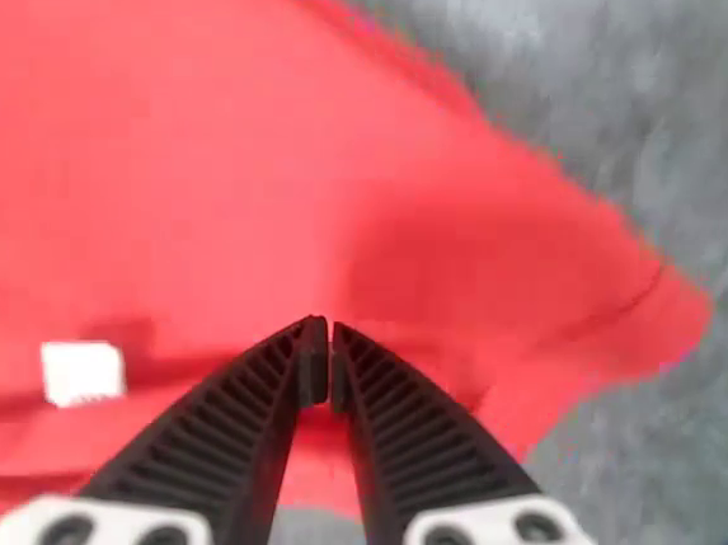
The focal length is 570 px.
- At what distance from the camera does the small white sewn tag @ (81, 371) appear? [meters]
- 0.166 meters
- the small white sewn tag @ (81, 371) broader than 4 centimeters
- no
